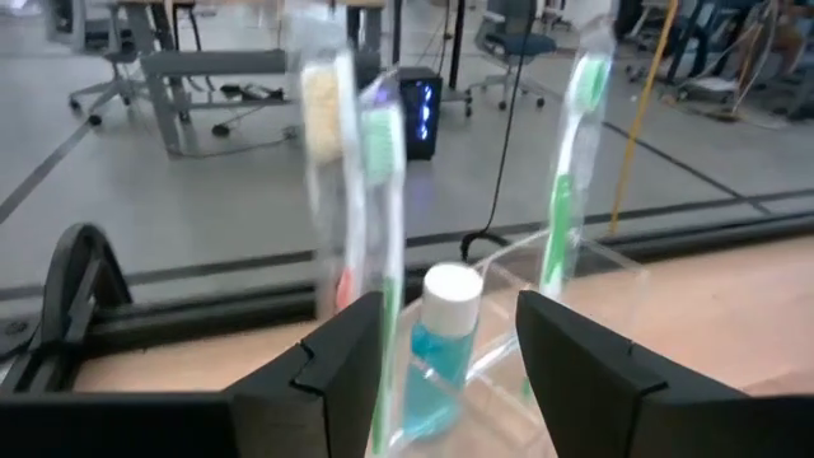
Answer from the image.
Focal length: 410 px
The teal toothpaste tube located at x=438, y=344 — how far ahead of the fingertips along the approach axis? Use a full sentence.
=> The forward offset of the teal toothpaste tube located at x=438, y=344 from the gripper's fingertips along the gripper's axis is 4.4cm.
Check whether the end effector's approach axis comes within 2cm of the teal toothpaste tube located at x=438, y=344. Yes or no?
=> No
